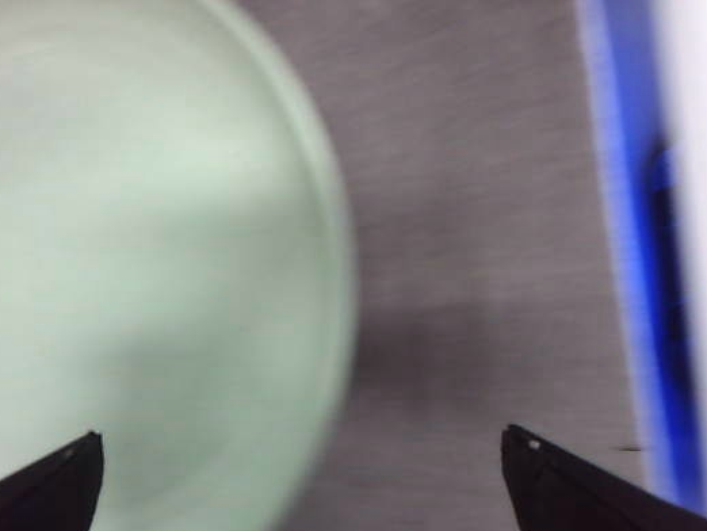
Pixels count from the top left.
Relative to the gripper, how far over to the left or right is the green plate located at x=92, y=298? In millimetres, please. Format: JSON Use signs: + is right.

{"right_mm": -72}

The green plate located at x=92, y=298 is how far from the camera? In millimetres, please. Format: JSON

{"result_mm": 211}

